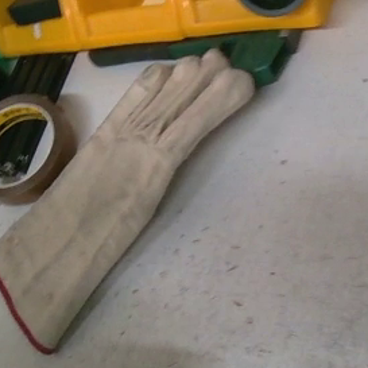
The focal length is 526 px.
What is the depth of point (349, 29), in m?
0.393
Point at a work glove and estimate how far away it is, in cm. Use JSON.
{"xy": [122, 190], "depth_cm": 36.9}
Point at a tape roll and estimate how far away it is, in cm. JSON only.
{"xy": [14, 150], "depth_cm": 47.1}
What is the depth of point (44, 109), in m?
0.453
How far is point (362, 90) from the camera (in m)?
0.362
